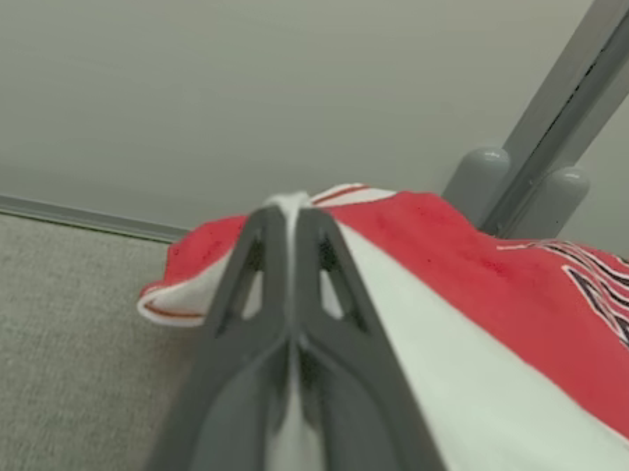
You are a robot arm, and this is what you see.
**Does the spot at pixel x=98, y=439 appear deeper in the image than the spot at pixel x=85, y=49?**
No.

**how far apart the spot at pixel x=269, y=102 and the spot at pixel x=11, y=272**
Roughly 280 millimetres.

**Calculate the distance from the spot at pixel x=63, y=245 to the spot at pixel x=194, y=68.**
Roughly 242 millimetres.

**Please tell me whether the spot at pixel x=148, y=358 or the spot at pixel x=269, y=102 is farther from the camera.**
The spot at pixel x=269, y=102.

